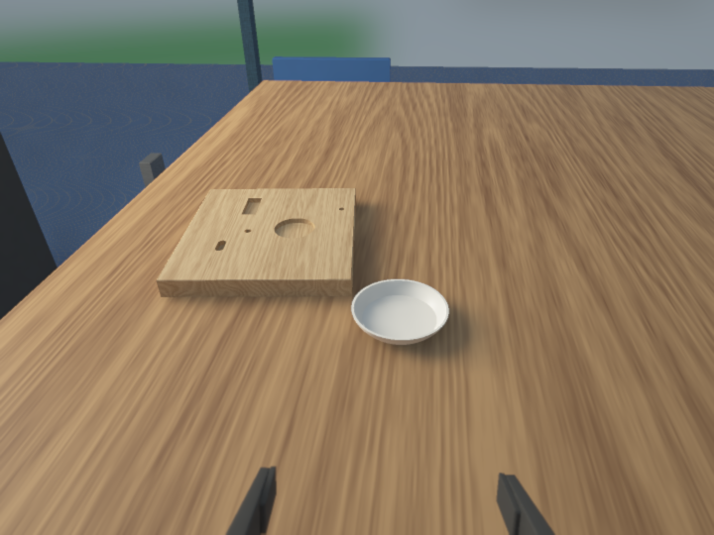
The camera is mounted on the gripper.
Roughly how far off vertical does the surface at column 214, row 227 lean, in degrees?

roughly 90°

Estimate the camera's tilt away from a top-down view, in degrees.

roughly 56°

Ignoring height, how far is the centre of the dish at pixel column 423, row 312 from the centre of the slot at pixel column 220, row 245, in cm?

roughly 16.2 cm

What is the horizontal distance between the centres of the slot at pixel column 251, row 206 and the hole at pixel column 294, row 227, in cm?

roughly 6.1 cm

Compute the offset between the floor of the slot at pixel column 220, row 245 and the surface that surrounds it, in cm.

roughly 0.4 cm

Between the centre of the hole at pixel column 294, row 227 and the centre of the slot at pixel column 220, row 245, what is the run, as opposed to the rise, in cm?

roughly 6.4 cm

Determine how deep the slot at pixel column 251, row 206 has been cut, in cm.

roughly 0.5 cm

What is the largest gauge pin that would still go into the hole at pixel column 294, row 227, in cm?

roughly 3.5 cm

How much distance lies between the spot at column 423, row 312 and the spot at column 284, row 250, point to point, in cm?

roughly 12.5 cm

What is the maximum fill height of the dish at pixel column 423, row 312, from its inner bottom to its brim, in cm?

roughly 0.9 cm

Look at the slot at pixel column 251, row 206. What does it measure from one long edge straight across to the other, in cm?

roughly 1.3 cm

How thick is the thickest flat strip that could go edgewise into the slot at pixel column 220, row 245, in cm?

roughly 0.7 cm

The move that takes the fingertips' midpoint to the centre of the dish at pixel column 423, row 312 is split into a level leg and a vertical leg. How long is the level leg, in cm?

roughly 17.9 cm

